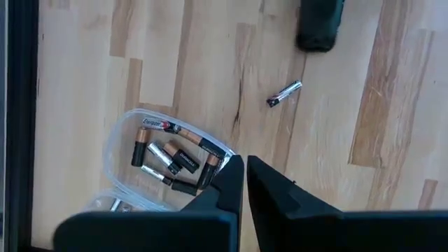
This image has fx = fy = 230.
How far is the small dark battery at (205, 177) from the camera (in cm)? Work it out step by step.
Real size ≈ 4.2 cm
Opposite edges: (201, 189), (214, 156)
Size in pixels = √((214 - 201)² + (189 - 156)²) = 35 px
Distance = focal length · real size / size in pixels = 230 · 4.2 / 35 = 27.6 cm
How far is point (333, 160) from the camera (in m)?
0.267
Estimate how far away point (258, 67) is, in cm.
26.5
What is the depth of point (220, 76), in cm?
26.9
